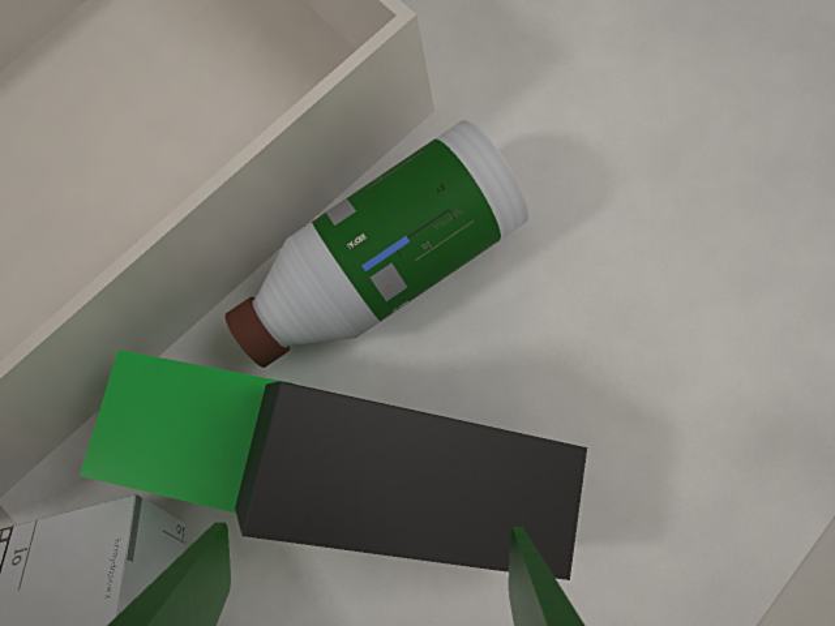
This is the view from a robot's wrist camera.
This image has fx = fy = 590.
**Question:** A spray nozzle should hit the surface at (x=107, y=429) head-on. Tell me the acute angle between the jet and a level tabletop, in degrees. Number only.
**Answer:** 90

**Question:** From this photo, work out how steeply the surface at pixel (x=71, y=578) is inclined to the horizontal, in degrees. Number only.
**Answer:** 24

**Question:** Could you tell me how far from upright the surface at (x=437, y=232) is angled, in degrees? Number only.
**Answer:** 51

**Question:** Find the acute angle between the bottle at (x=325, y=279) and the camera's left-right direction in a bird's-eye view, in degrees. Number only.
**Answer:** 33

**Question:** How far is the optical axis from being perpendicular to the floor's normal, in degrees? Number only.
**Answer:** 74

